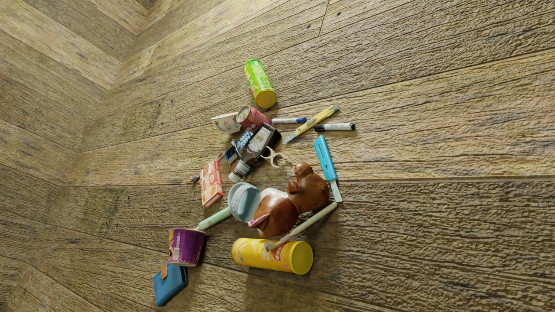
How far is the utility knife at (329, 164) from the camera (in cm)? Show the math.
Opposite edges: (318, 137), (339, 202)
True size across the line of sight ~ 16.4 cm
Size in pixels = sqrt((339 - 318)**2 + (202 - 137)**2) = 68 px
Focal length ~ 400 px
Depth = focal length * true size / size in pixels = 400 * 16.4 / 68 = 96.5 cm
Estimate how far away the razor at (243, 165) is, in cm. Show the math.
Opposite edges: (230, 141), (249, 172)
True size across the line of sight ~ 11.0 cm
Size in pixels = sqrt((249 - 230)**2 + (172 - 141)**2) = 36 px
Depth = focal length * true size / size in pixels = 400 * 11.0 / 36 = 122.2 cm
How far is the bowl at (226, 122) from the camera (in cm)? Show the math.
Opposite edges: (211, 120), (237, 113)
True size across the line of sight ~ 9.2 cm
Size in pixels = sqrt((237 - 211)**2 + (120 - 113)**2) = 27 px
Depth = focal length * true size / size in pixels = 400 * 9.2 / 27 = 136.3 cm
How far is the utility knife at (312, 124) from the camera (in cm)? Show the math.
Opposite edges: (282, 142), (338, 106)
True size across the line of sight ~ 18.2 cm
Size in pixels = sqrt((338 - 282)**2 + (142 - 106)**2) = 67 px
Depth = focal length * true size / size in pixels = 400 * 18.2 / 67 = 108.7 cm
